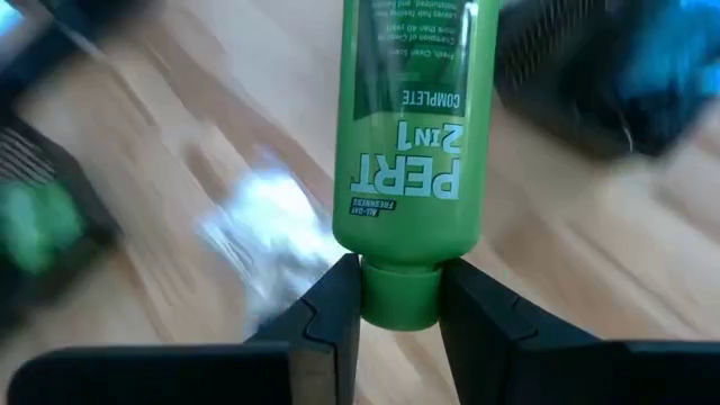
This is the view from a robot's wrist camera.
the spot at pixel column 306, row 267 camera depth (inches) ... 9
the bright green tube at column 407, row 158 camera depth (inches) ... 3
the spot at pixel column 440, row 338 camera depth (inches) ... 9
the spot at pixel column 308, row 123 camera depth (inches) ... 12
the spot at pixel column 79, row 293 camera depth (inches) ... 13
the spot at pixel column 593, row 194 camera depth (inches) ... 9
